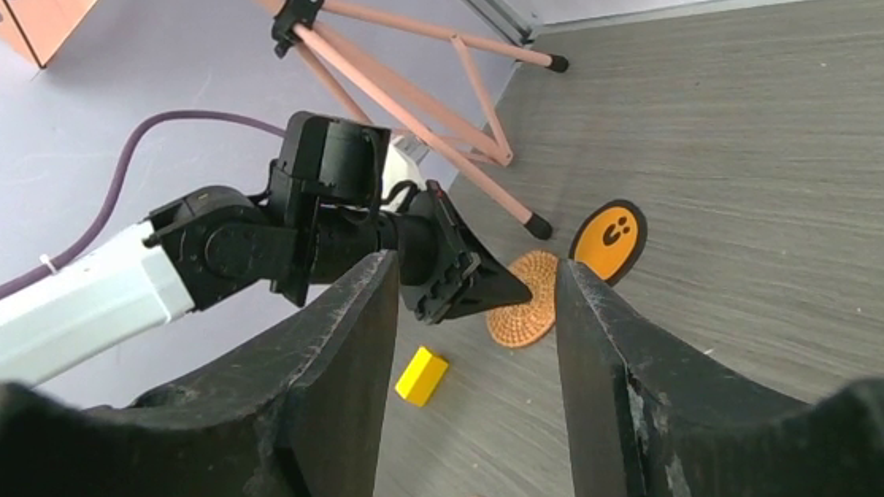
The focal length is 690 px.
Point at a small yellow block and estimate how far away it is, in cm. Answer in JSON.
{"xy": [418, 381], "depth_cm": 67.4}
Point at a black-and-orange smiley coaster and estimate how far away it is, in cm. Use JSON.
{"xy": [613, 231], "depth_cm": 61.8}
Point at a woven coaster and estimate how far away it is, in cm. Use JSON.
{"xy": [521, 324], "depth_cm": 63.7}
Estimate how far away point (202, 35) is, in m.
0.748
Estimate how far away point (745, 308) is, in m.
0.485
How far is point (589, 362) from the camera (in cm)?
9.8
